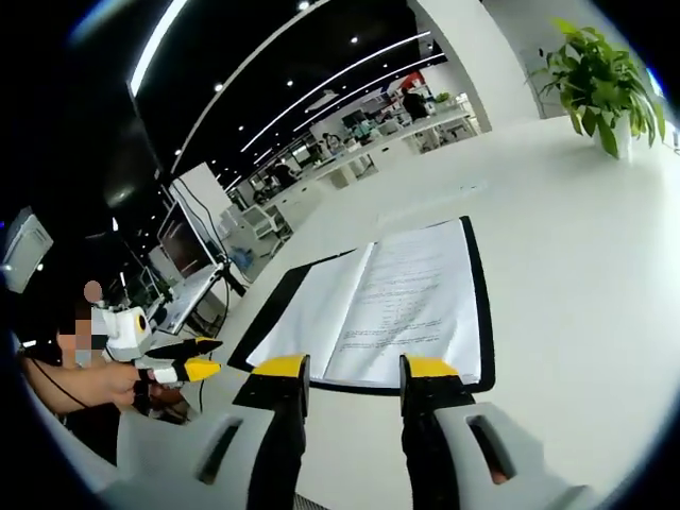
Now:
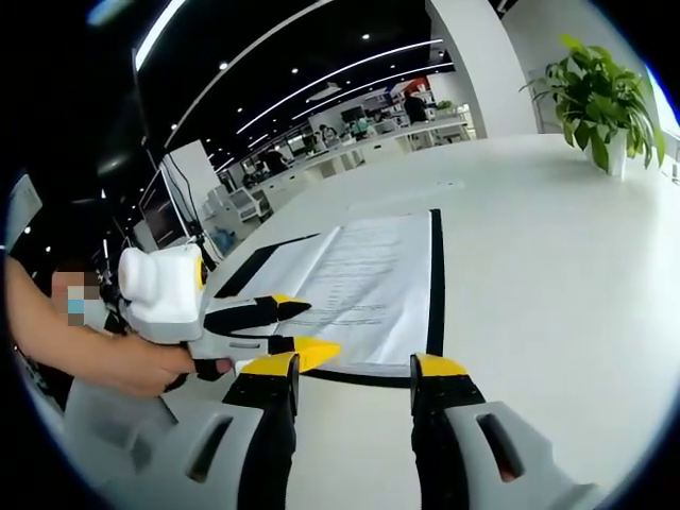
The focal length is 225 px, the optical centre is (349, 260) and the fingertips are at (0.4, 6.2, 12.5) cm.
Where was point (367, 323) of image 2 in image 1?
[425, 340]
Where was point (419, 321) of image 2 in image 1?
[472, 333]
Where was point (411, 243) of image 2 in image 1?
[450, 255]
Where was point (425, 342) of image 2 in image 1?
[479, 351]
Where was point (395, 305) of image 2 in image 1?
[448, 320]
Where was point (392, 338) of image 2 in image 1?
[451, 353]
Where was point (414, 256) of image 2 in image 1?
[456, 268]
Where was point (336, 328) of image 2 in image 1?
[396, 348]
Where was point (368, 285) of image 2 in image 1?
[417, 302]
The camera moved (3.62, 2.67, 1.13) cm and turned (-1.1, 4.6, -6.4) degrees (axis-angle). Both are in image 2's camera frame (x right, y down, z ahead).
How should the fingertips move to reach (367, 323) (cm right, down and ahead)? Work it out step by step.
Same point in image 1: (425, 340)
Lens distortion: too large to triangulate
Estimated depth ~ 21.7 cm
Right of the camera ~ 1.8 cm
Down from the camera ~ 6.3 cm
From the fingertips = (right, down, depth) - fingertips = (1.8, 6.3, 21.7) - (0.4, 6.2, 12.5) = (1.4, 0.1, 9.2) cm
Between the fingers? no
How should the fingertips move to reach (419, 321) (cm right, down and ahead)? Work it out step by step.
Same point in image 1: (472, 333)
Lens distortion: too large to triangulate
Estimated depth ~ 19.6 cm
Right of the camera ~ 6.5 cm
Down from the camera ~ 5.7 cm
From the fingertips = (right, down, depth) - fingertips = (6.5, 5.7, 19.6) - (0.4, 6.2, 12.5) = (6.1, -0.5, 7.1) cm
Between the fingers? no
